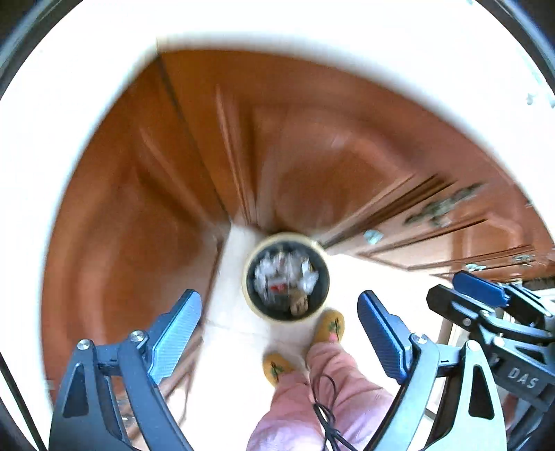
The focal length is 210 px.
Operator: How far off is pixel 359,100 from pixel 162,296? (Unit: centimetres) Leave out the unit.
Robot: 34.1
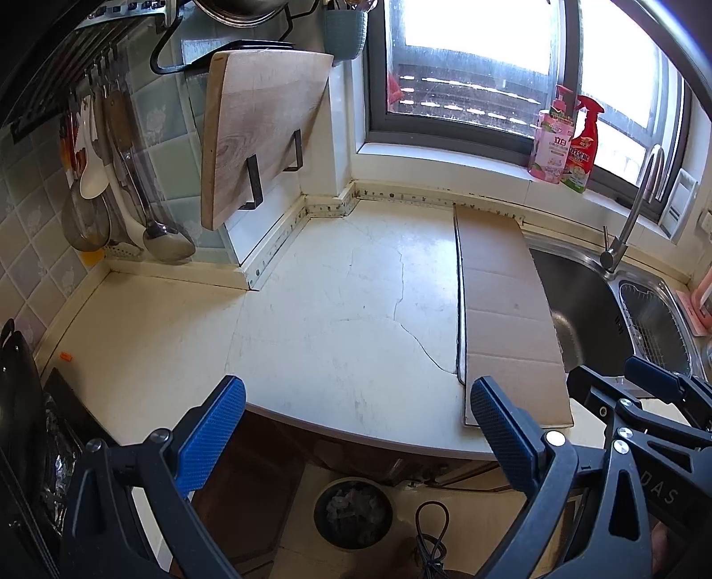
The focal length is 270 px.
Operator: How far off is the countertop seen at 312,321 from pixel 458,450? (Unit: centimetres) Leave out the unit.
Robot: 26.1
